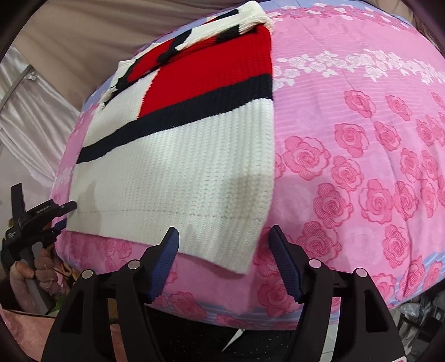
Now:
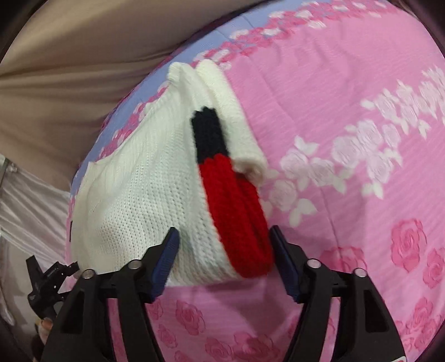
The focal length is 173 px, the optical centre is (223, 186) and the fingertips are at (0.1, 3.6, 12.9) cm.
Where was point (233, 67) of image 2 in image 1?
[284, 21]
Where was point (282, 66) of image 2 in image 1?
[319, 27]
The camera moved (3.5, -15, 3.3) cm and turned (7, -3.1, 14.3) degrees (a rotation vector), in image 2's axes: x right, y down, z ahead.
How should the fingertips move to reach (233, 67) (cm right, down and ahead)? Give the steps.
In image 1: (284, 21)
Lens distortion: too large to triangulate
Depth ~ 20.6 cm
Right of the camera ~ 1.5 cm
Down from the camera ~ -17.2 cm
From the fingertips = (right, down, depth) - fingertips = (1.5, -17.2, 20.6) - (0.1, 3.6, 12.9) = (1.4, -20.8, 7.7) cm
Between the fingers? no
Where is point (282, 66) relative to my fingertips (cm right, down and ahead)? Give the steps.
In image 1: (319, 27)
Lens distortion: too large to triangulate
Depth ~ 15.9 cm
Right of the camera ~ 7.0 cm
Down from the camera ~ -14.2 cm
From the fingertips = (right, down, depth) - fingertips = (7.0, -14.2, 15.9) - (0.1, 3.6, 12.9) = (6.9, -17.8, 3.0) cm
Between the fingers? no
